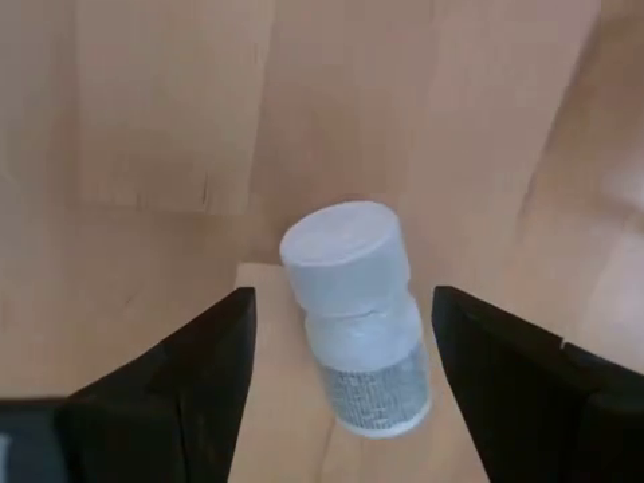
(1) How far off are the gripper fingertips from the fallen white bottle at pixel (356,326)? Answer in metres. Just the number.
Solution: 0.007
